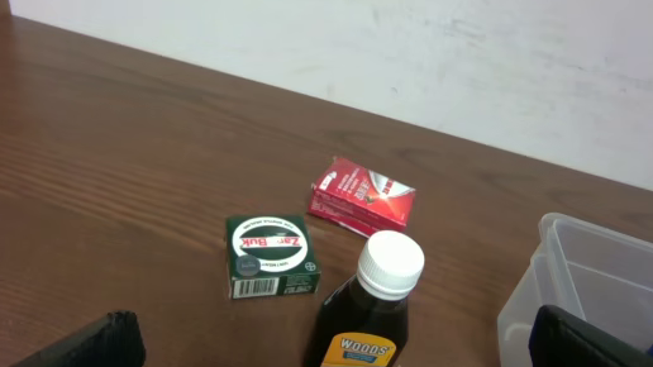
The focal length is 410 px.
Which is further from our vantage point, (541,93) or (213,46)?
(213,46)

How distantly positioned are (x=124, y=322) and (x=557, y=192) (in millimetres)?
565

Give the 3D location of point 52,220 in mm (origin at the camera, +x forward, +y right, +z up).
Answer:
(310, -209, -28)

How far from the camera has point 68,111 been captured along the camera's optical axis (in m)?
0.433

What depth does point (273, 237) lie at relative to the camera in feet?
1.014

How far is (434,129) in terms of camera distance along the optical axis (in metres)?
0.597

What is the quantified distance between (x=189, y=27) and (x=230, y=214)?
0.340m

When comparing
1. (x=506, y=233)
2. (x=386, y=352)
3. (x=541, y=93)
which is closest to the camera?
(x=386, y=352)

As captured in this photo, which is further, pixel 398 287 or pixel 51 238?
pixel 51 238

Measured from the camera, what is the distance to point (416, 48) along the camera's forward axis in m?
0.536

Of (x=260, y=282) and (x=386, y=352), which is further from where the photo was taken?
(x=260, y=282)

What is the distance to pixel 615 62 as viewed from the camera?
50.8 cm

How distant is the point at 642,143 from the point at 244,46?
565 millimetres

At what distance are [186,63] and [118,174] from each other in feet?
0.941

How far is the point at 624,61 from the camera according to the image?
50.6cm

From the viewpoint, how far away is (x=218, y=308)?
280 millimetres

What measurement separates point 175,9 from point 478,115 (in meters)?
0.444

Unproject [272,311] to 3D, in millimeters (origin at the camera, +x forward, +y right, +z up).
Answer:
(288, -38, -90)

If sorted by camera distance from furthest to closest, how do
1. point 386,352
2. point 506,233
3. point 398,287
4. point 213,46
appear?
point 213,46 → point 506,233 → point 386,352 → point 398,287

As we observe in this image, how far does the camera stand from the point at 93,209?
1.076 ft

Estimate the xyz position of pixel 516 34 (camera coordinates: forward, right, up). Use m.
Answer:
(0.508, 0.236, 0.185)

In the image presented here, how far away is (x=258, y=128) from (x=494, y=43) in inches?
12.37

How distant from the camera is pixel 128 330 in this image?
90 mm
